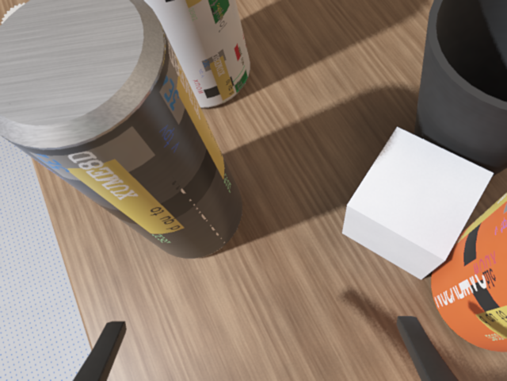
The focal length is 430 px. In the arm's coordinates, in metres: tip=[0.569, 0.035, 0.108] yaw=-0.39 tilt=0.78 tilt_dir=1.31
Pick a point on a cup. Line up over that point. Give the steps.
Cup: pixel (454, 100)
Going straight down, the gripper lands at: (283, 337)
Offset right in the picture: about 0.072 m
Offset up in the picture: about 0.078 m
Picture right, in the arm's axes = (cos(yaw), sin(yaw)) = (cos(-0.39), sin(-0.39)) = (0.925, -0.380)
Picture up, in the arm's axes = (-sin(yaw), cos(yaw)) = (0.380, 0.925)
Move = offset right * picture right + offset up * picture up = 0.072 * (0.925, -0.380) + 0.078 * (0.380, 0.925) = (0.096, 0.045) m
Goal = tip + move = (0.569, 0.035) + (0.096, 0.045) = (0.665, 0.080) m
Distance to move = sqrt(0.096^2 + 0.045^2) = 0.106 m
Lined up before moving (within 0.02 m)? 0.106 >= 0.02, so no
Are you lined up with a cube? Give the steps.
Cube: pixel (414, 203)
Going straight down, the gripper lands at: (283, 337)
Offset right in the picture: about 0.059 m
Offset up in the picture: about 0.048 m
Picture right, in the arm's axes = (cos(yaw), sin(yaw)) = (cos(-0.39), sin(-0.39)) = (0.925, -0.380)
Picture up, in the arm's axes = (-sin(yaw), cos(yaw)) = (0.380, 0.925)
Move = offset right * picture right + offset up * picture up = 0.059 * (0.925, -0.380) + 0.048 * (0.380, 0.925) = (0.073, 0.022) m
Goal = tip + move = (0.569, 0.035) + (0.073, 0.022) = (0.642, 0.057) m
Distance to move = sqrt(0.073^2 + 0.022^2) = 0.076 m
Lined up (within 0.02 m)? 0.076 >= 0.02, so no
